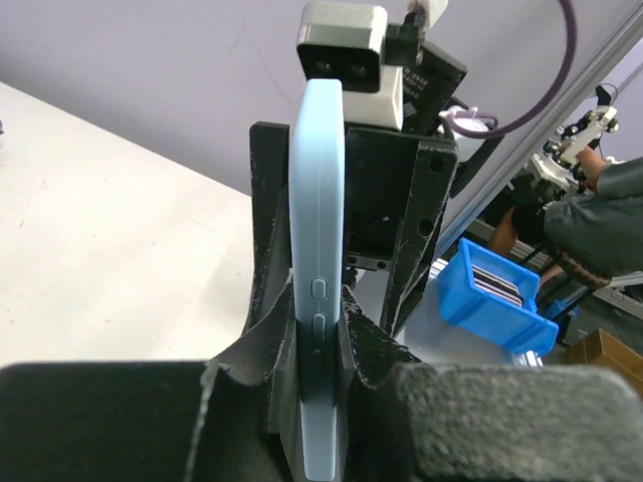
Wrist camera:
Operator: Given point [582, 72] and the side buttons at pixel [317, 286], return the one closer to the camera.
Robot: The side buttons at pixel [317, 286], by the look of it.
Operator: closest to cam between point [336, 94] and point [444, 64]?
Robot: Point [336, 94] is nearer the lens.
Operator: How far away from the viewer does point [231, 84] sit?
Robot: About 723 mm from the camera.
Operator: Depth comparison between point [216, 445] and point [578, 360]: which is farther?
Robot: That would be point [578, 360].
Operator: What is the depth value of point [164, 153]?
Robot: That's 831 mm.
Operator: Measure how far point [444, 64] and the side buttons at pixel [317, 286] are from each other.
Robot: That's roughly 212 mm.
